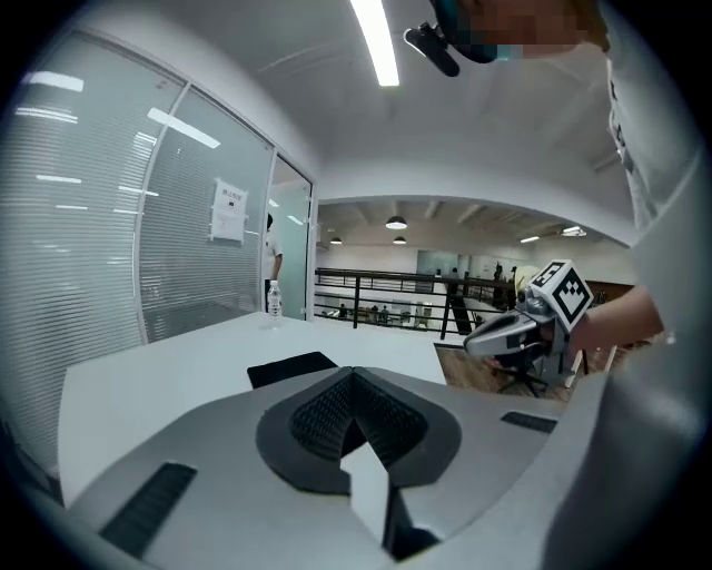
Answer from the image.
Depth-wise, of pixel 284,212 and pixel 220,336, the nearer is pixel 220,336.
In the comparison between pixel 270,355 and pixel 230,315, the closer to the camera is pixel 270,355.
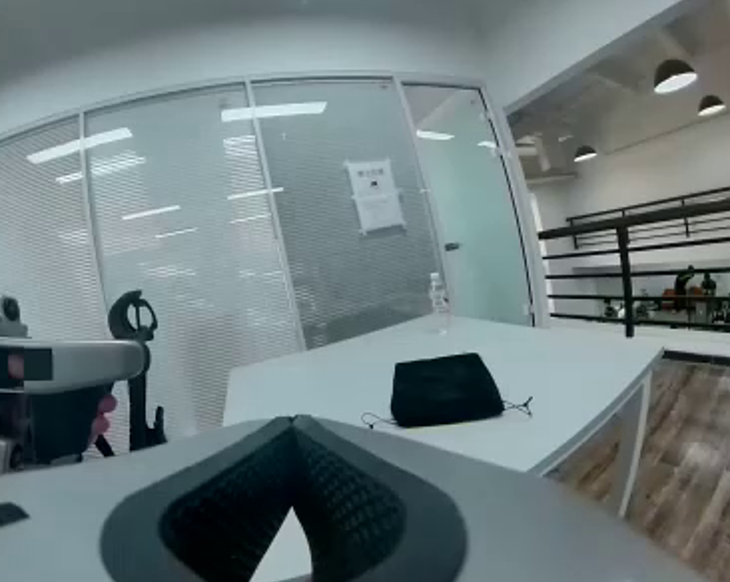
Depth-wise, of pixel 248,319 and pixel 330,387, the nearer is pixel 330,387.
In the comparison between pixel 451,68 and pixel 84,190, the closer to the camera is pixel 84,190.
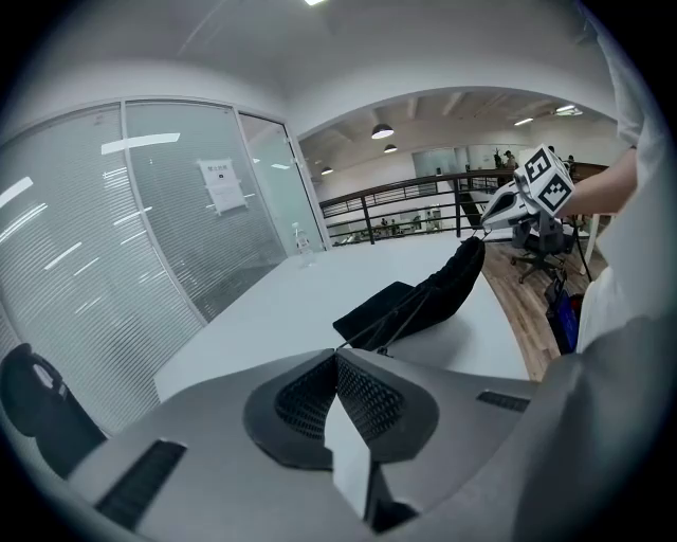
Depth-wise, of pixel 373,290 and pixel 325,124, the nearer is pixel 373,290.
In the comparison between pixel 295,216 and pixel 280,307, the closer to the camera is pixel 280,307.
